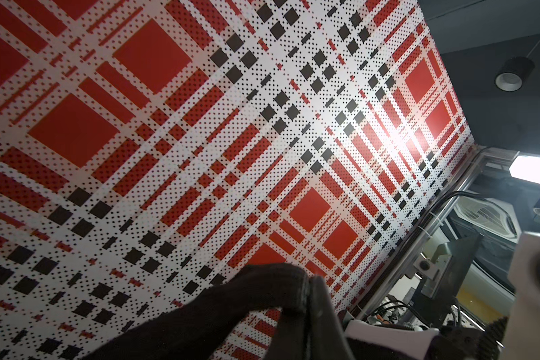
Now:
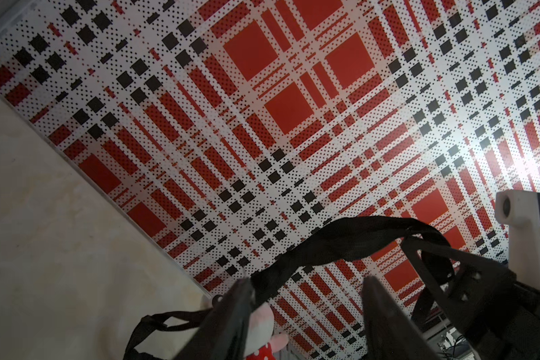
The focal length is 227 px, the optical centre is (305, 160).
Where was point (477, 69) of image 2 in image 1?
[320, 52]
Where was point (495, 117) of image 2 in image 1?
[352, 100]
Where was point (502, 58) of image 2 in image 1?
[343, 38]
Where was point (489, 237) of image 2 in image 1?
[379, 222]
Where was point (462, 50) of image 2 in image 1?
[298, 33]
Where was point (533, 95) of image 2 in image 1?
[382, 74]
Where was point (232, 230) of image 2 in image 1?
[33, 318]
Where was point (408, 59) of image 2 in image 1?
[234, 48]
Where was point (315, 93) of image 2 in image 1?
[113, 105]
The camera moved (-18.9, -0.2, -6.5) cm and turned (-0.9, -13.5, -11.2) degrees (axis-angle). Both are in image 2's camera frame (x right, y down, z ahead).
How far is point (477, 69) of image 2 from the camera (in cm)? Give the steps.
Match in image 1: (320, 52)
Lens distortion: small, but non-square pixels can throw off triangulation
Depth: about 45.5 cm
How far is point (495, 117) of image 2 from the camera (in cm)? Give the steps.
Match in image 1: (352, 100)
Lens distortion: small
Without the rotation = (352, 100) rotated by (0.9, 13.5, 11.2) degrees = (424, 107)
Shift in x = 424 - 495 = -71 px
Pixels from centre = 424 - 305 = 119 px
Depth = (focal length * move right - pixels from centre * move ahead) / shift = (227 * (-18.9) - 119 * (-6.5)) / (-71) = (-4290.3 - (-773.5)) / (-71) = -3516.8 / (-71) = 49.5 cm
